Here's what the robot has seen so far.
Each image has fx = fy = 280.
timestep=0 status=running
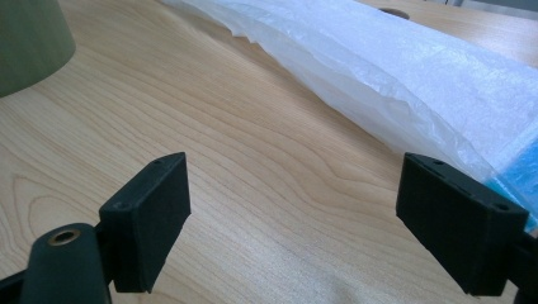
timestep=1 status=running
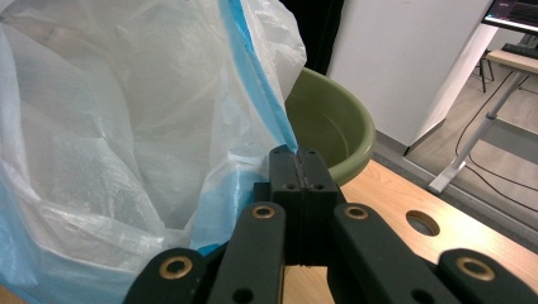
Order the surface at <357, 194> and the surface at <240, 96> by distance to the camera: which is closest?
surface at <240, 96>
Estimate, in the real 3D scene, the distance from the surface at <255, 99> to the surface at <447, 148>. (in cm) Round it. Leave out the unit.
218
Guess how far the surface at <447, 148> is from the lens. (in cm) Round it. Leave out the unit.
191
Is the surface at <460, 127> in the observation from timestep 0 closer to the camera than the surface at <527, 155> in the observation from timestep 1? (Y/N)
Y
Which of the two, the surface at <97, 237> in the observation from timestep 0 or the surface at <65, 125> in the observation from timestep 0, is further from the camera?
surface at <65, 125> in the observation from timestep 0
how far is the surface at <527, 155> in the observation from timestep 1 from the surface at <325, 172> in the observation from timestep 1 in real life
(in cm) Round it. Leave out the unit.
190
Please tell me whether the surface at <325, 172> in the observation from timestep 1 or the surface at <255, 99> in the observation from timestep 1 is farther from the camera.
surface at <255, 99> in the observation from timestep 1
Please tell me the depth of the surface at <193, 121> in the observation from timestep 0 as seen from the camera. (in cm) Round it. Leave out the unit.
22
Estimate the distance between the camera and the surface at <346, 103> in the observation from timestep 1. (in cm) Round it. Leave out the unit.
24
